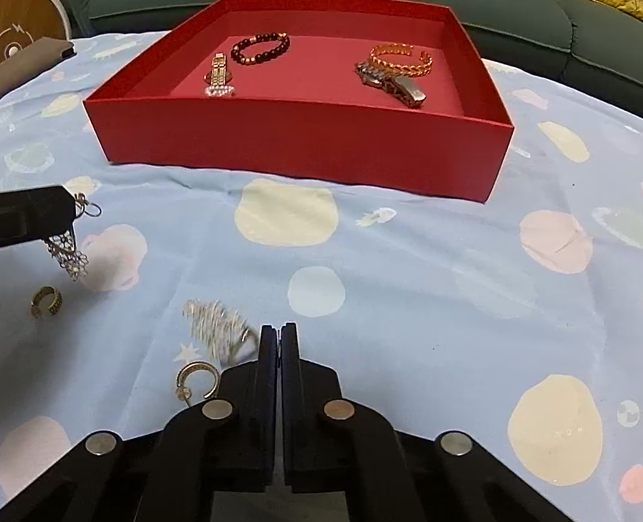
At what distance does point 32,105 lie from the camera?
28.9 centimetres

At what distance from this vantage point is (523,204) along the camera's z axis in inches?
7.57

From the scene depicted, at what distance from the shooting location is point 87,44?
40.0 cm

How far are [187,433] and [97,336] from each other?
101 mm

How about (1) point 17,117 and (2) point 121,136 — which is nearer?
(2) point 121,136

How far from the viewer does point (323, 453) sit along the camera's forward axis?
73 mm

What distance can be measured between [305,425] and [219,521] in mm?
62

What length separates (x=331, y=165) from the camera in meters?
0.190

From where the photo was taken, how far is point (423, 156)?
6.89 inches

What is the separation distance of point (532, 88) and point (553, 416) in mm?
291

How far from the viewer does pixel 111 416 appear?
0.121 metres

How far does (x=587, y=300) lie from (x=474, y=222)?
0.242 feet

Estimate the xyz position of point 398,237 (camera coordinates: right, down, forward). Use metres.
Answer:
(0.037, -0.011, 0.176)

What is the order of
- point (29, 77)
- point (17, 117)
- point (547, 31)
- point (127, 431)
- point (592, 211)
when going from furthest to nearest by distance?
point (547, 31), point (29, 77), point (17, 117), point (592, 211), point (127, 431)

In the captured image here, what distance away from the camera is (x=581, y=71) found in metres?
0.637

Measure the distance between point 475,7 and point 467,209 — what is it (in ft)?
2.414

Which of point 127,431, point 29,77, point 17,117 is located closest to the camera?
point 127,431

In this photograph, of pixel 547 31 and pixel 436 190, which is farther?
pixel 547 31

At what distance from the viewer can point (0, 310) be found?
0.145 metres

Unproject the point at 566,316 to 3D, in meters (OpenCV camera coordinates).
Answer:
(0.116, 0.027, 0.149)

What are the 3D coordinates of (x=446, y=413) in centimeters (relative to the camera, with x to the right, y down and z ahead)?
(4.7, 5.6, 12.6)

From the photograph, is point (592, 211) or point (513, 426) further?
point (592, 211)

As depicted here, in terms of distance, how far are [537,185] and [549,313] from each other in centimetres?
9.1
